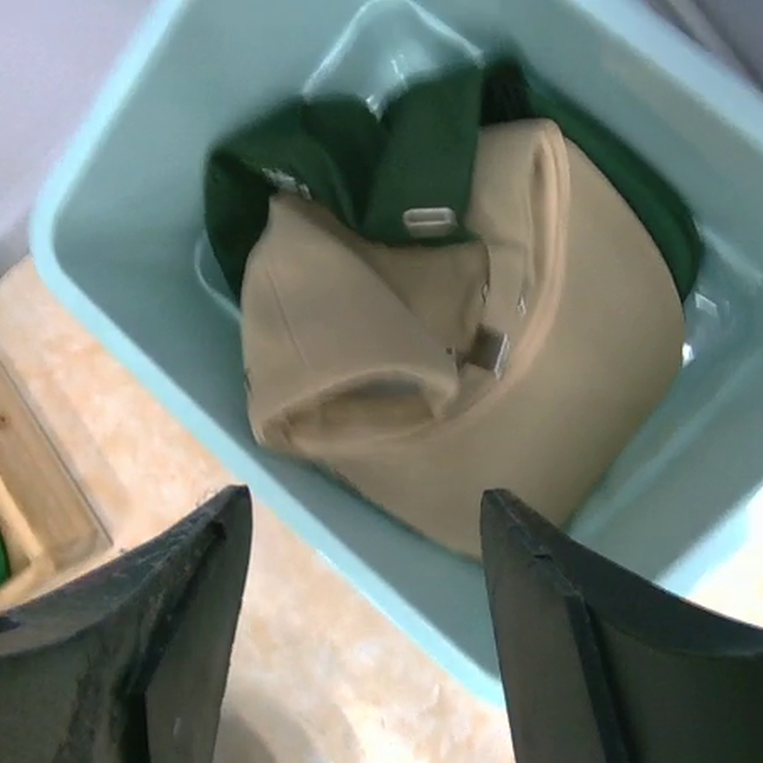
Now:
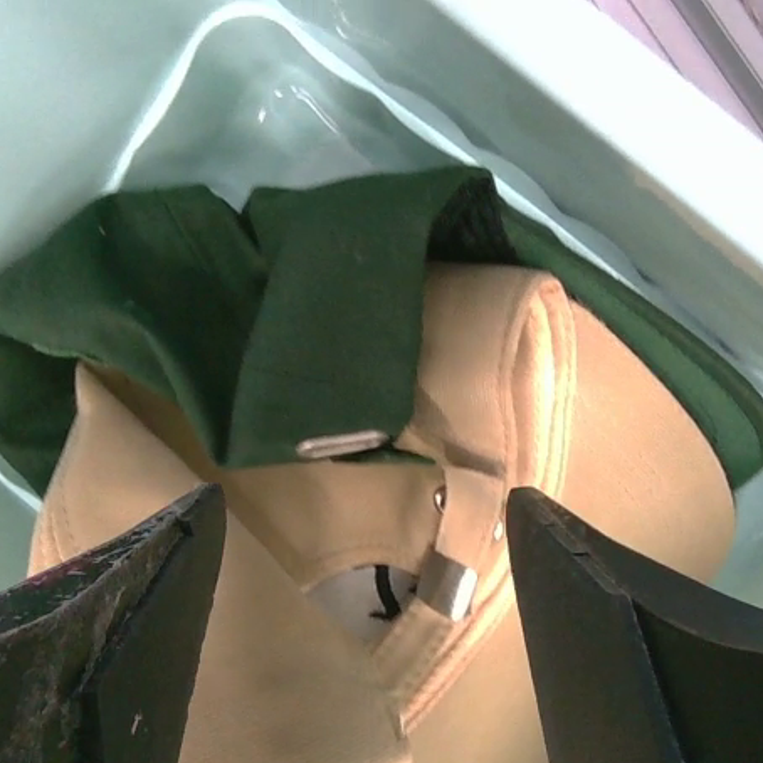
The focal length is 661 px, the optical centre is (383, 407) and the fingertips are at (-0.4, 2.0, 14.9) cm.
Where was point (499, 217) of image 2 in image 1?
[525, 89]
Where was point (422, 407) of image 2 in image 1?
[477, 209]
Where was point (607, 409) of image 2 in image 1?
[590, 217]
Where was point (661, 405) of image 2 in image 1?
[625, 218]
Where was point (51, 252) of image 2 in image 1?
[271, 119]
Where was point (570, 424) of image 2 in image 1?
[567, 225]
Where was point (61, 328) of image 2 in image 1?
[276, 151]
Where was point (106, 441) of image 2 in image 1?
[289, 225]
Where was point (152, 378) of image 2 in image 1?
[321, 182]
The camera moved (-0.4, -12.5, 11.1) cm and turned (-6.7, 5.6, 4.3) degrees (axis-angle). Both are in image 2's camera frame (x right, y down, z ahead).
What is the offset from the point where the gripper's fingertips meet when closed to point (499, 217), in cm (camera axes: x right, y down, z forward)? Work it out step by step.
Match in image 1: (525, 89)
Lens distortion: small
Without the rotation = (525, 89) rotated by (6.7, -5.6, -4.3) degrees = (437, -15)
Disparity in y = -15 - 217 = -232 px
Pixels from centre = -15 - 407 = -422 px
Depth = (focal length · move down - pixels from centre · move ahead) / disparity = (661 · (-12.5) - (-422) · 11.1) / (-232) = (-8262.5 - (-4684.2)) / (-232) = -3578.3 / (-232) = 15.4 cm
Right of the camera = (x - centre x) · depth / focal length = (499 - 383) · 15.4 / 661 = 2.7 cm
Down from the camera = (y - centre y) · depth / focal length = (217 - 407) · 15.4 / 661 = -4.4 cm
Offset = (right, down, depth) - fingertips = (2.7, -4.4, 15.4) - (-0.4, 2.0, 14.9) = (3.1, -6.4, 0.5) cm
Between the fingers? no
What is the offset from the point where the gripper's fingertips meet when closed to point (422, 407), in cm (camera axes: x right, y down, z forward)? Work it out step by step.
Match in image 1: (477, 209)
Lens distortion: small
Without the rotation = (477, 209) rotated by (6.7, -5.6, -4.3) degrees = (396, 119)
Disparity in y = 119 - 407 = -288 px
Pixels from centre = 119 - 407 = -288 px
Depth = (focal length · move down - pixels from centre · move ahead) / disparity = (661 · (-12.5) - (-288) · 11.1) / (-288) = (-8262.5 - (-3196.8)) / (-288) = -5065.7 / (-288) = 17.6 cm
Right of the camera = (x - centre x) · depth / focal length = (422 - 383) · 17.6 / 661 = 1.0 cm
Down from the camera = (y - centre y) · depth / focal length = (407 - 407) · 17.6 / 661 = 0.0 cm
Offset = (right, down, depth) - fingertips = (1.0, 0.0, 17.6) - (-0.4, 2.0, 14.9) = (1.4, -2.0, 2.7) cm
Between the fingers? no
